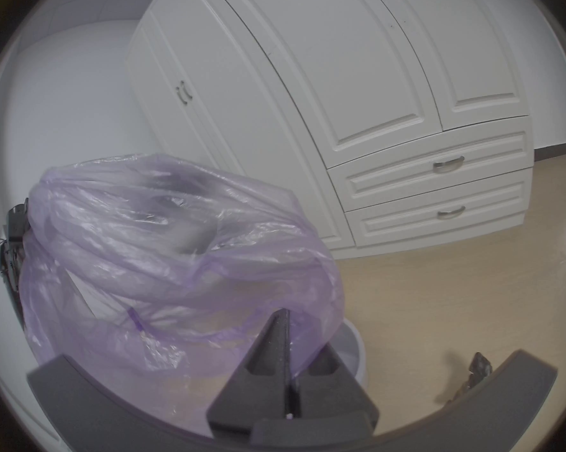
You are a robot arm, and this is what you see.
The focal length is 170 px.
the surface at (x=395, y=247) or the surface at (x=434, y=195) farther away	the surface at (x=395, y=247)
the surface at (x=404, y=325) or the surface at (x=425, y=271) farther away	the surface at (x=425, y=271)
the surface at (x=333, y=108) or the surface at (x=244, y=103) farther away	the surface at (x=244, y=103)
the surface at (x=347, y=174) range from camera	531 millimetres
